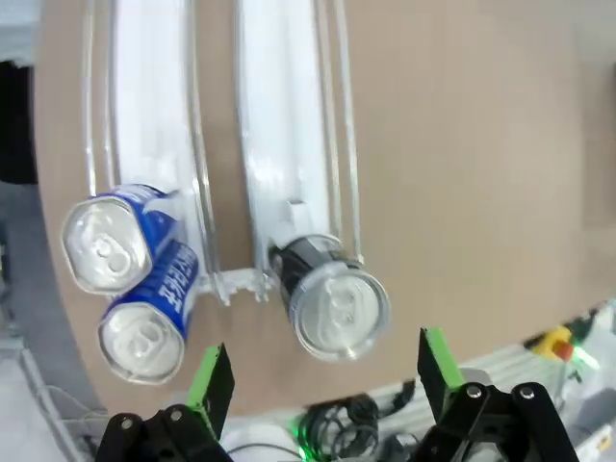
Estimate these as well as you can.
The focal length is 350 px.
Question: Of the two, the dispenser at <279, 125> and the black can at <338, 306>, which one is farther back?
Answer: The dispenser

Question: please estimate depth for the spot at <34, 92>
[m]
Answer: Approx. 0.238 m

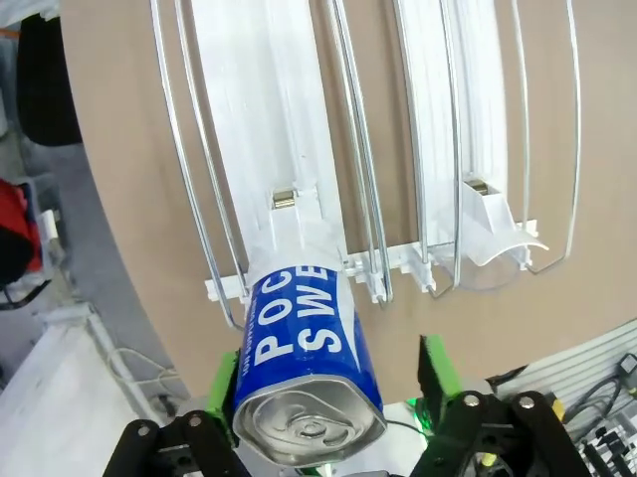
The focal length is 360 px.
Question: Of the two, the spot at <364, 251> and the spot at <51, 353>, which one is farther back?
Answer: The spot at <51, 353>

Question: please estimate depth for the blue can at <298, 338>
[m]
Answer: Approx. 0.118 m

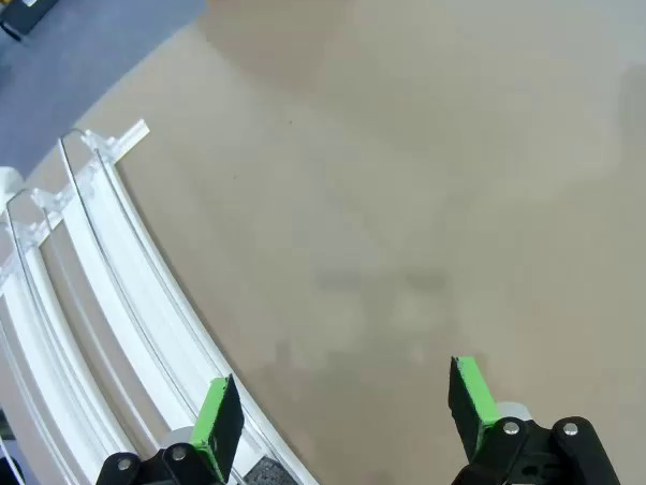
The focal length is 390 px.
Question: Of the two, the spot at <386, 268> and the spot at <34, 91>, which one is farther back?
Answer: The spot at <34, 91>

Question: please estimate depth for the spot at <635, 117>
[m]
Answer: Approx. 0.228 m

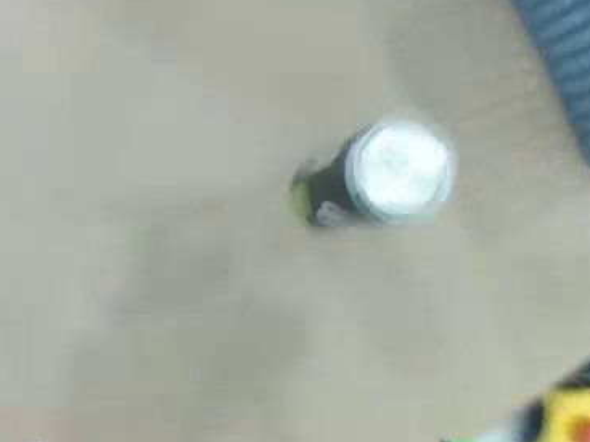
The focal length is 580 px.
Question: please estimate depth for the spot at <200, 423>
[m]
Answer: Approx. 0.392 m

